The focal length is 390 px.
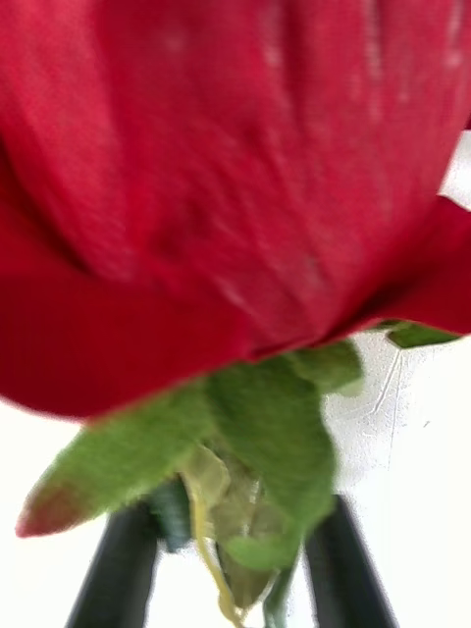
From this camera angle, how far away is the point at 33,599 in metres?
0.113

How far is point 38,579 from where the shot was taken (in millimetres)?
112
